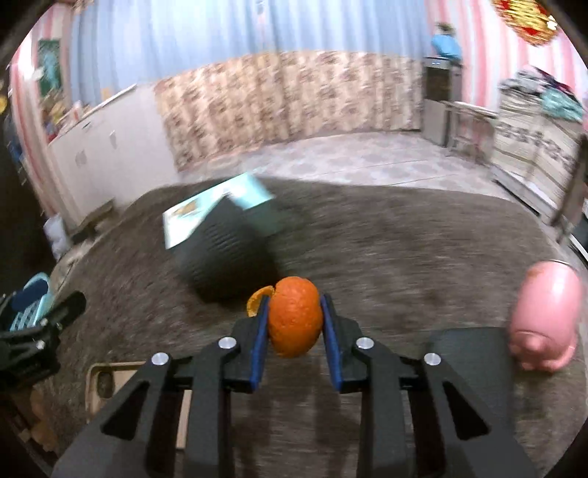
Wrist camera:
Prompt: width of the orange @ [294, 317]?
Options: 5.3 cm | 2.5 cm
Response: 2.5 cm

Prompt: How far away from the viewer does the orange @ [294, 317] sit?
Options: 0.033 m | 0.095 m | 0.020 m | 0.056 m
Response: 0.095 m

